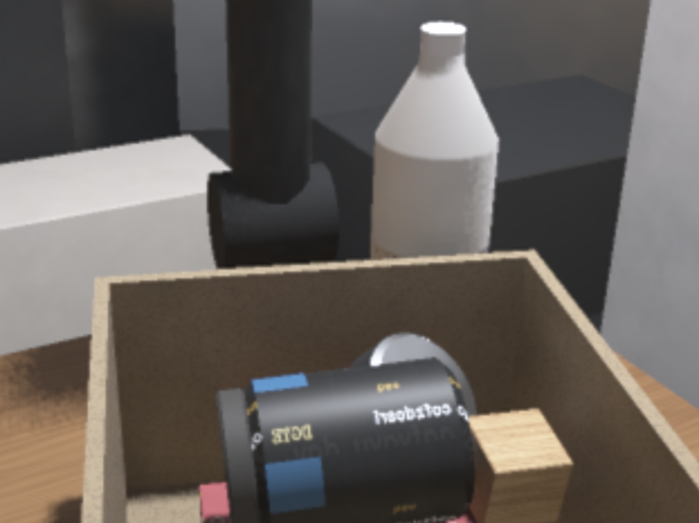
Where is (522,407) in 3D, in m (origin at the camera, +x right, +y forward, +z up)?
(0.123, 0.765, -0.104)

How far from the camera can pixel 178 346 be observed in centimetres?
71.9

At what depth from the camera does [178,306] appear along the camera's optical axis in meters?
0.705

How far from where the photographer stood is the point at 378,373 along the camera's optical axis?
567mm

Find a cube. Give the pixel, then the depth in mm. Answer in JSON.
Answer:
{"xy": [518, 470], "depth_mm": 587}

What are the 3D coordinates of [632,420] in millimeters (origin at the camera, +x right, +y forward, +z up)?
(154, 586, -87)

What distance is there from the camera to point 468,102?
2.413 ft

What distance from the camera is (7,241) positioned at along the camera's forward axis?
1880 millimetres

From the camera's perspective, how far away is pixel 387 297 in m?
0.732

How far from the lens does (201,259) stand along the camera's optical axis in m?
2.092

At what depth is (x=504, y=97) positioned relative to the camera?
8.320 ft

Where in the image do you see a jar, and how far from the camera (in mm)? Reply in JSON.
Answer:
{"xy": [345, 452], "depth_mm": 537}
